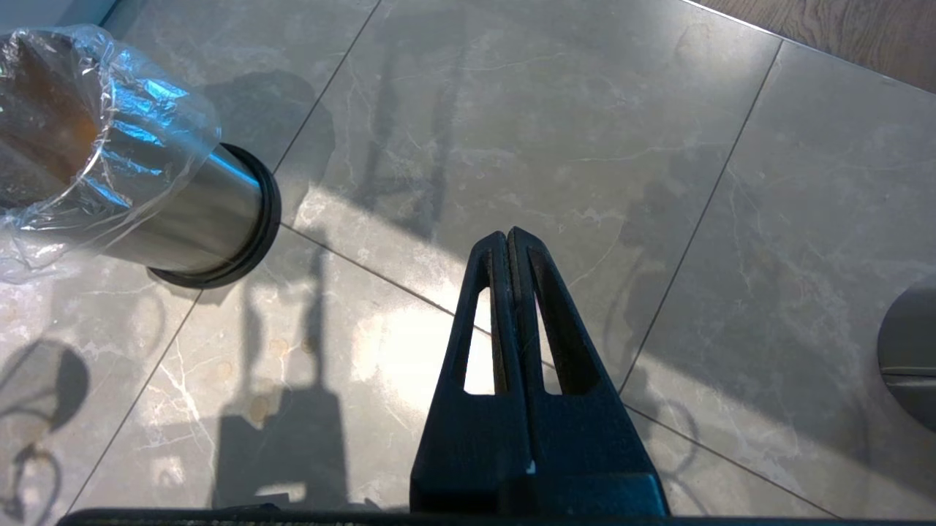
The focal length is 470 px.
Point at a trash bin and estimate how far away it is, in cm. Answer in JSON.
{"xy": [128, 188], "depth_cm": 42.8}
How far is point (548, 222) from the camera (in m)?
0.659
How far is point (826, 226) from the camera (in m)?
0.628
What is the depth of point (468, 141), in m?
0.691
